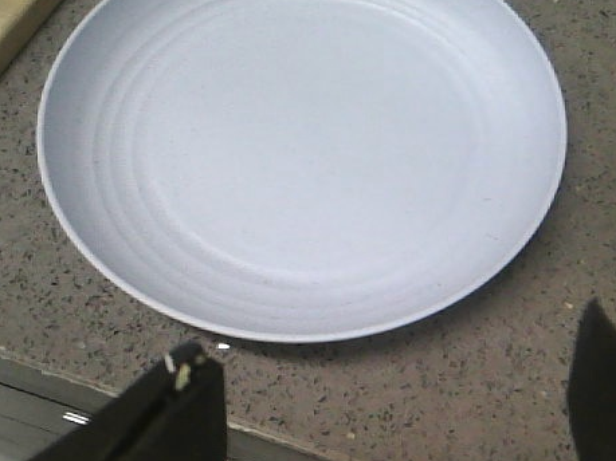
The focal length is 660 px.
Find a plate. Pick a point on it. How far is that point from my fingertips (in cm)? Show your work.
Where the fingertips would meet: at (396, 385), depth ≈ 11.7 cm
Plate: at (301, 129), depth ≈ 32.0 cm
Forward = object depth - fingertip depth = 32.0 - 11.7 = 20.3 cm
Right of the fingertips ≈ -4.1 cm
Down from the fingertips ≈ -6.8 cm
Straight-line distance = √(forward² + right² + down²) = √(20.3² + (-4.1)² + (-6.8)²) = 21.8 cm
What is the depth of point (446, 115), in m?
0.33
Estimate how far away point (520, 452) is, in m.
0.25
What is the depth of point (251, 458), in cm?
26.9
